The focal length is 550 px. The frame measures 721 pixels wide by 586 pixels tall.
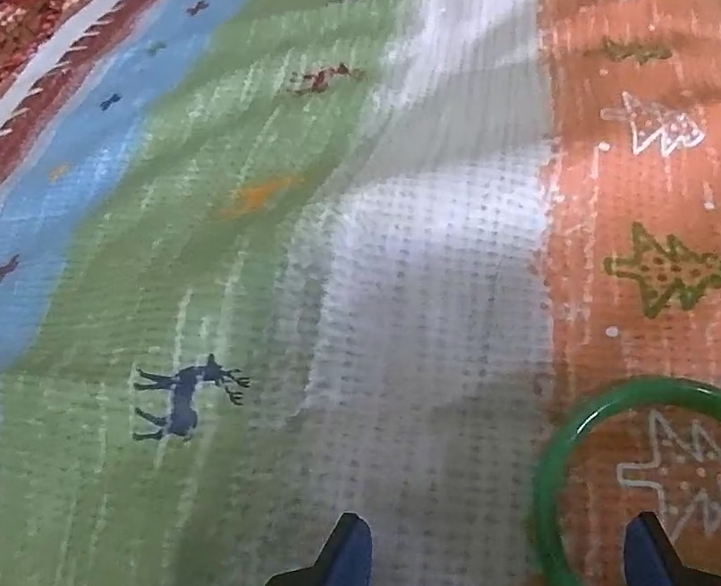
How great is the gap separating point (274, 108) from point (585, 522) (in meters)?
0.205

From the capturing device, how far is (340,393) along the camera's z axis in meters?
0.146

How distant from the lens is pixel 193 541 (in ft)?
0.421

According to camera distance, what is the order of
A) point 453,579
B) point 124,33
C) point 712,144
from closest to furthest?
1. point 453,579
2. point 712,144
3. point 124,33

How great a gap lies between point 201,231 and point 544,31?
0.601 ft

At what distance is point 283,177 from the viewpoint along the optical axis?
8.02 inches

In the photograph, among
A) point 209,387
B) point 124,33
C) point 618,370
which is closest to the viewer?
point 618,370

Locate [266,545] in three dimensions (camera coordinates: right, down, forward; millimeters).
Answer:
(-26, 60, 125)

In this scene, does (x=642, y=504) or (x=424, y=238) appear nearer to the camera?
(x=642, y=504)

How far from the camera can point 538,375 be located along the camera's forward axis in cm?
13.9

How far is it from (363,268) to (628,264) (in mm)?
81

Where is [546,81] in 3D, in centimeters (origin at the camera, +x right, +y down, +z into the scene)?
(7.3, -9.3, 21.4)

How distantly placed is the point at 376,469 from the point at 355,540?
2.7 centimetres

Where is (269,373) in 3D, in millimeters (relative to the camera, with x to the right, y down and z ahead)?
(-26, 22, 153)

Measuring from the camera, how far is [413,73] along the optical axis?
23.4cm

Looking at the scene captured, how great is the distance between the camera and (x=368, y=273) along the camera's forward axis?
16.7cm

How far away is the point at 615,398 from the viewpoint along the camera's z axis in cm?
12.9

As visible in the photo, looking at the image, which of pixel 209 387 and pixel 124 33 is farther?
pixel 124 33

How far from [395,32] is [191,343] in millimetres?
184

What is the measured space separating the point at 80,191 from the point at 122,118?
5.4 cm

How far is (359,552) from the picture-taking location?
0.109 m

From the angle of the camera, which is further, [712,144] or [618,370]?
[712,144]

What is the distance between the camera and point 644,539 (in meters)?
0.089
